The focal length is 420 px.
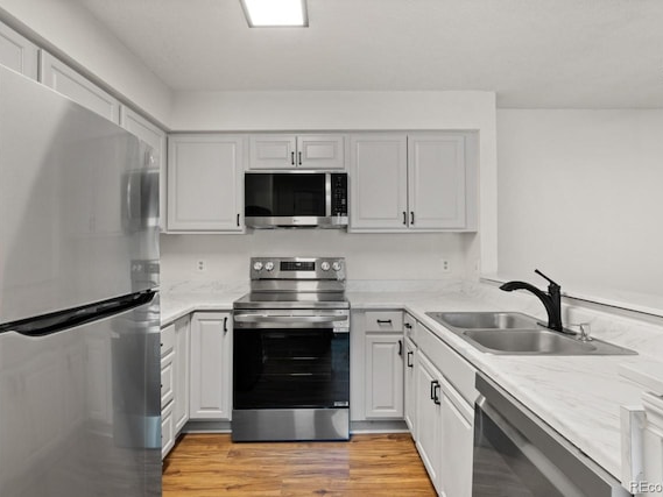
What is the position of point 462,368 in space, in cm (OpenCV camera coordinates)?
(47, 44, 152)

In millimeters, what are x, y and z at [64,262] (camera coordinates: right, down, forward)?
(-566, 30, 885)

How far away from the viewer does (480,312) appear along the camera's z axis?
7.33ft

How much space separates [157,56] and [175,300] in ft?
5.14

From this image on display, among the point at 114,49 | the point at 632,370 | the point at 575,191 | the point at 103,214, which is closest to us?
the point at 632,370

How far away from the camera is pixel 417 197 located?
3038 millimetres

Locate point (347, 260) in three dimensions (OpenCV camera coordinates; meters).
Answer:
(0.13, 0.09, 3.34)

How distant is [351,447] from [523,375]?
68.2 inches

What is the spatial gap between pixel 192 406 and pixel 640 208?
3779 mm

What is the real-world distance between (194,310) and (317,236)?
3.65 ft

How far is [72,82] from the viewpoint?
1.90 m

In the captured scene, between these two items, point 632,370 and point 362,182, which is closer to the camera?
point 632,370

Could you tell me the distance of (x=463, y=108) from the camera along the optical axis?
3.00 meters

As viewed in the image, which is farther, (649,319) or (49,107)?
(649,319)

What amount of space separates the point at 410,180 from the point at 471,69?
32.1 inches

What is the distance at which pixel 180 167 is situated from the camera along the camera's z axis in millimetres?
3049

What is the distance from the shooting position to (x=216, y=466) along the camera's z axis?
93.1 inches

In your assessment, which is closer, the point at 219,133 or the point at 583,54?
the point at 583,54

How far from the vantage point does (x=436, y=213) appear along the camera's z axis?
3.05 m

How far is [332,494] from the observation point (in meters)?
2.08

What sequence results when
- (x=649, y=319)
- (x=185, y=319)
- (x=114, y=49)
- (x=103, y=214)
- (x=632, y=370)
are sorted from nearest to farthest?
(x=632, y=370)
(x=103, y=214)
(x=649, y=319)
(x=114, y=49)
(x=185, y=319)

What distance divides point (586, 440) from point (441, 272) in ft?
8.59

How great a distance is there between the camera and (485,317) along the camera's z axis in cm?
223
